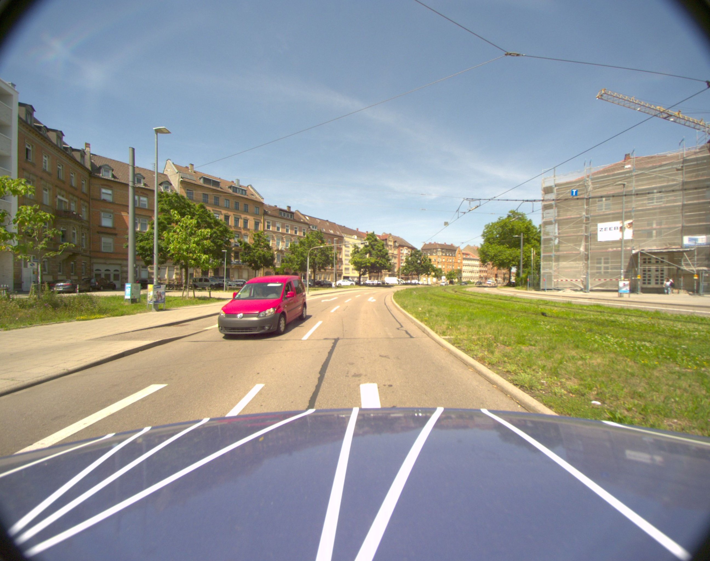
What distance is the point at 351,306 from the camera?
16087 mm

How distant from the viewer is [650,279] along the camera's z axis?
2547 cm

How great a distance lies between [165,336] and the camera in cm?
782

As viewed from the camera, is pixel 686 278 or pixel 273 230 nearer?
pixel 686 278

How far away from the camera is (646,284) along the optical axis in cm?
2562

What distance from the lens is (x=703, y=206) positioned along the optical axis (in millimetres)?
23217

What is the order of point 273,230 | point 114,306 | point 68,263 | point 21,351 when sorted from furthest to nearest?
point 273,230, point 68,263, point 114,306, point 21,351

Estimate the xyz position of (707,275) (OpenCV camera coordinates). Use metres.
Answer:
(32.38, -0.73, 23.02)

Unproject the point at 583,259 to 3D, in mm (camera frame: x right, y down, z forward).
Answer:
(25885, -2725, 28449)

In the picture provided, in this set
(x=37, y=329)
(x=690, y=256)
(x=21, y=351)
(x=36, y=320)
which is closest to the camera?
(x=21, y=351)

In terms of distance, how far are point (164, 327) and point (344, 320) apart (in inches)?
262

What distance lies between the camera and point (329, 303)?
1889 centimetres

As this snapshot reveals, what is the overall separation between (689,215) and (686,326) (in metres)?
26.7

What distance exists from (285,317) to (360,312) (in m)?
6.01

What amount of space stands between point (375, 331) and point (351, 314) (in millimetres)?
4173

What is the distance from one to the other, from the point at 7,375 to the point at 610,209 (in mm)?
40108

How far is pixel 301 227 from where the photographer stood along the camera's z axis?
63.9 metres

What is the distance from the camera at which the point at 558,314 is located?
34.9 ft

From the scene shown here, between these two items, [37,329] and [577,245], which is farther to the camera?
[577,245]

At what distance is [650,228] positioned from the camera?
24.2 m

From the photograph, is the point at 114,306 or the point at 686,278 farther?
the point at 686,278

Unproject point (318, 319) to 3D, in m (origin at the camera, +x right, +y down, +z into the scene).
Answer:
(-1.65, 1.59, 10.85)

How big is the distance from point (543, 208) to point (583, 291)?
10319 mm
